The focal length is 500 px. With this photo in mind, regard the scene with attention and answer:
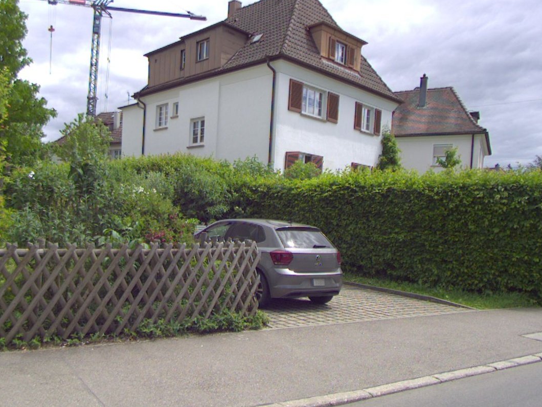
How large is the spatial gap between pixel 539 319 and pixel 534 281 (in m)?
2.38

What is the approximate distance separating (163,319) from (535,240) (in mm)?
8693

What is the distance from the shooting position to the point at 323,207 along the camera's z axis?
1407 centimetres

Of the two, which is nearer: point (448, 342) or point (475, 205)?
point (448, 342)

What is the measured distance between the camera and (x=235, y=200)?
16536 mm

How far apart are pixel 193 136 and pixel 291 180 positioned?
40.4 ft

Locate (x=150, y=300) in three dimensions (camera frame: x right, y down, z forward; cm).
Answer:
(-155, 120, 629)

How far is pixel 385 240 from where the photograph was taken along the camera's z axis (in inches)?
511

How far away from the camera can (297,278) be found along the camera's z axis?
827 centimetres

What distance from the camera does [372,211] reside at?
13140mm

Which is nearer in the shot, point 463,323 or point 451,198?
point 463,323

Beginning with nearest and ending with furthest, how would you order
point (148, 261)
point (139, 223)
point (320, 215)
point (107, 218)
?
point (148, 261)
point (107, 218)
point (139, 223)
point (320, 215)

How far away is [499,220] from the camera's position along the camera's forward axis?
38.1 ft

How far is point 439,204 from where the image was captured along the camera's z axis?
12.1 meters

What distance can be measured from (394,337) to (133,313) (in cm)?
354

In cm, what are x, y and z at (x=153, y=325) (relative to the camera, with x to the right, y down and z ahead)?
(-141, 140, 584)

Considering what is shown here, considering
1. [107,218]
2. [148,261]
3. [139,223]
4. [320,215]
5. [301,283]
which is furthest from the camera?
[320,215]

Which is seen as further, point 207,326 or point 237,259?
point 237,259

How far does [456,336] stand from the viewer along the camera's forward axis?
24.5ft

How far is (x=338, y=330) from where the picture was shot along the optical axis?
6.99 metres

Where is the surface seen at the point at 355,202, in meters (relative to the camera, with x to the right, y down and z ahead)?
(2.09, -0.01, 13.51)

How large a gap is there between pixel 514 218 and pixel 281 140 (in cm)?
1170

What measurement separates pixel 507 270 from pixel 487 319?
316cm
